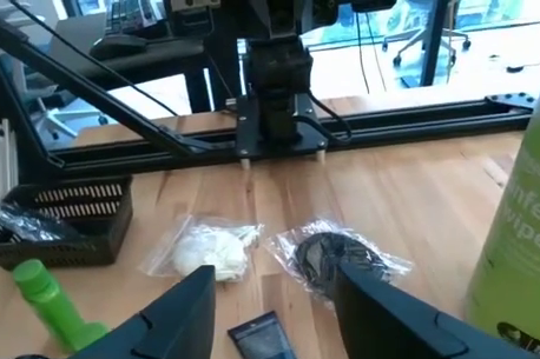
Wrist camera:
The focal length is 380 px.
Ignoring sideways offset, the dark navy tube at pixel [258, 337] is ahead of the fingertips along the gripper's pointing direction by 16.5 cm.
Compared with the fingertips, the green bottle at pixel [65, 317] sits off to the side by 15.7 cm left.
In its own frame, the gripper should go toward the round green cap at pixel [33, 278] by 16.9 cm left and 9.1 cm down.
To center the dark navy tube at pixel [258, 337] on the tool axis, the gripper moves 0.1 cm right and 15.3 cm down.
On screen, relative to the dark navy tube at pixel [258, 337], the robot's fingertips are higher.
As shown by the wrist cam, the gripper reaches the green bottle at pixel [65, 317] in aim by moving down.
